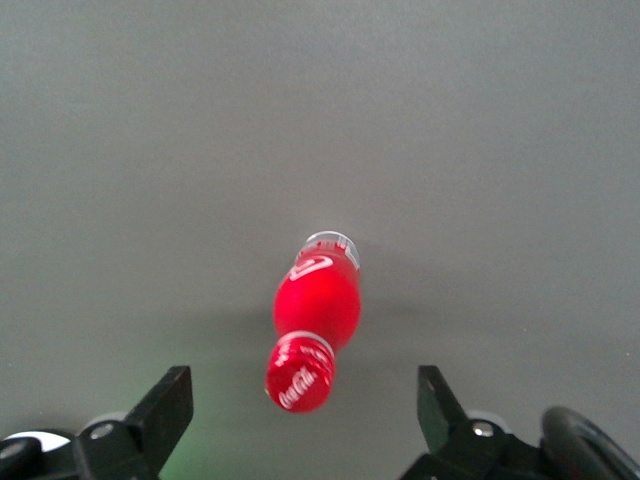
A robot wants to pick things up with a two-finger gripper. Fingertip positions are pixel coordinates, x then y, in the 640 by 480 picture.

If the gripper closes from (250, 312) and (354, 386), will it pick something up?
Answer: Yes

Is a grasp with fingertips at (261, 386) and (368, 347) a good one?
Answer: Yes

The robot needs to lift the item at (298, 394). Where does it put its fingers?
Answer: [[254, 339], [356, 358]]

